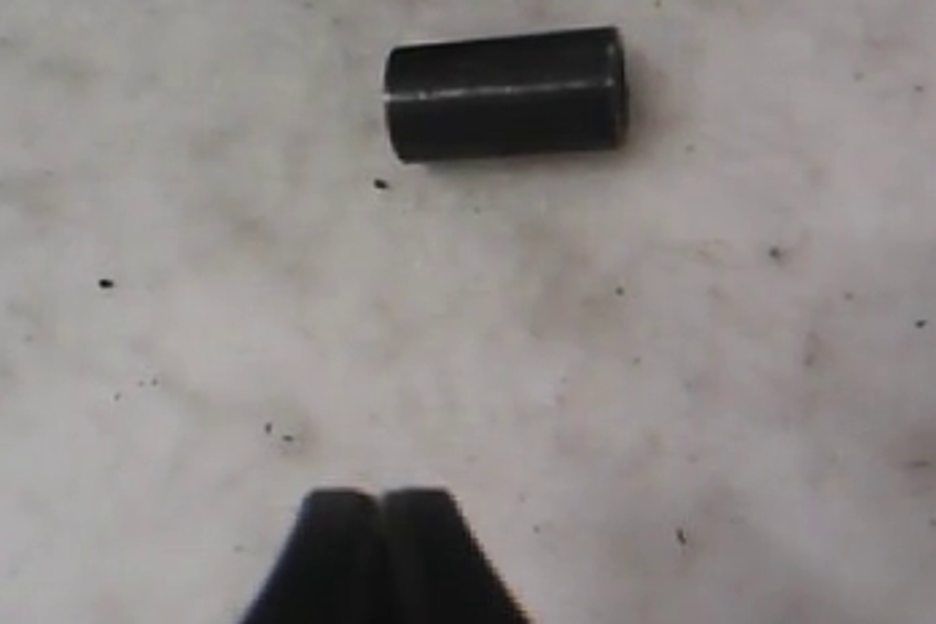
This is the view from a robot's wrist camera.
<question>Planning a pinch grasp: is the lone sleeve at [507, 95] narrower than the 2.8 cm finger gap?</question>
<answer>yes</answer>
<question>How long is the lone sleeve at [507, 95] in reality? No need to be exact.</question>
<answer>~4 cm</answer>
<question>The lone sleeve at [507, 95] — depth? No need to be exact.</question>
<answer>~19 cm</answer>
